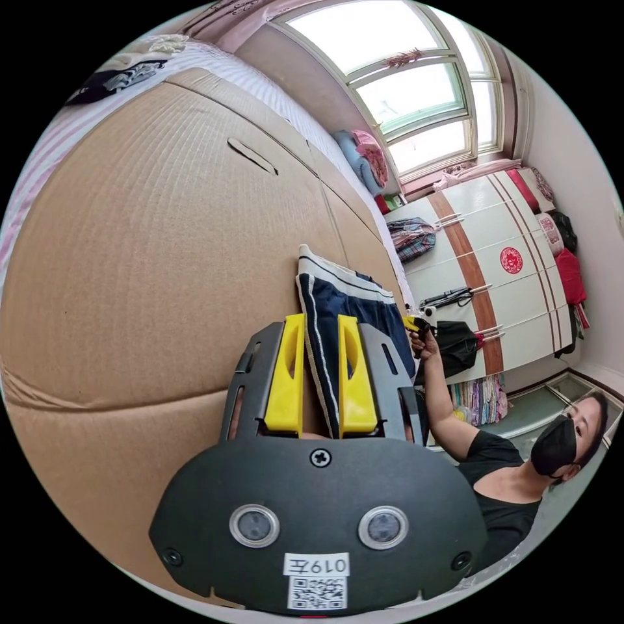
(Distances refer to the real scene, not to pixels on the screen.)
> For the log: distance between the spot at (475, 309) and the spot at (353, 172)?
2.04 m
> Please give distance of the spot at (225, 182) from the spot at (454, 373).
2.44 m
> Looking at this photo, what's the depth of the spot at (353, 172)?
1.36 m
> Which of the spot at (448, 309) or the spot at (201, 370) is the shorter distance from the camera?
the spot at (201, 370)
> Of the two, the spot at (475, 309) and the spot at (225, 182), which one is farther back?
the spot at (475, 309)
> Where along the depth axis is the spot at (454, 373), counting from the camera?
1.71 m
